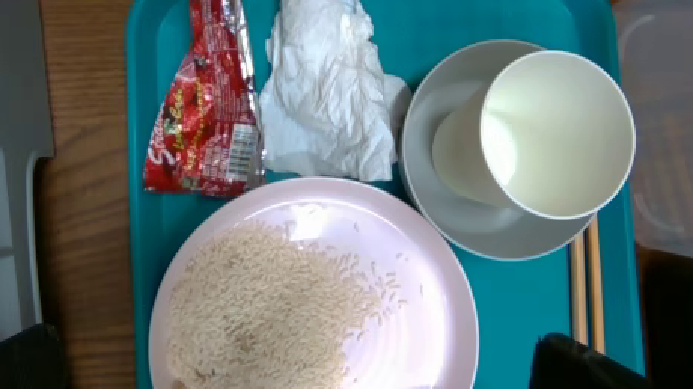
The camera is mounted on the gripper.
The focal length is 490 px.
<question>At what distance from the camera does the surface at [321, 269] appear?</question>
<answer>approximately 29.3cm</answer>
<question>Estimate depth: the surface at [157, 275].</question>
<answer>approximately 27.6cm</answer>
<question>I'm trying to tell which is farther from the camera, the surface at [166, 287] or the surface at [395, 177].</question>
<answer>the surface at [395, 177]</answer>
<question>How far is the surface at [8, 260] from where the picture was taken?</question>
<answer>approximately 21.6cm</answer>
